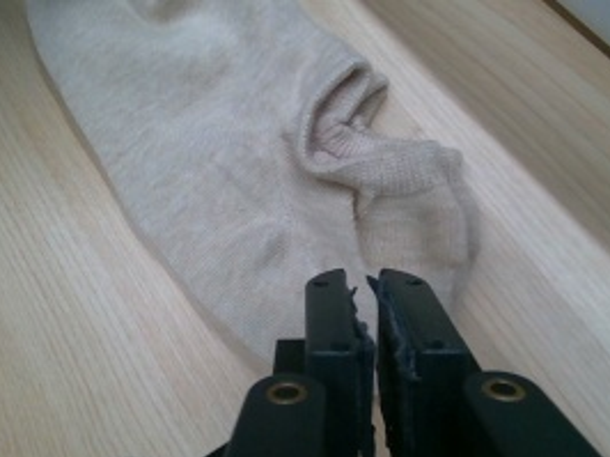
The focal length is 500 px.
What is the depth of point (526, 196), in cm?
14.6
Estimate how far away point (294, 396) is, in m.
0.061
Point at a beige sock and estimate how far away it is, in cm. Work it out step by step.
Location: (221, 97)
Edge pixels: (148, 240), (347, 46)
Apparent span = sqrt((347 - 148)**2 + (240 - 46)**2) = 278 px
Real span ~ 9.1 cm
Distance from the camera = focal length * real span / apparent span = 500 * 9.1 / 278 = 16.4 cm
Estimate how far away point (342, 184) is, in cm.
15.0
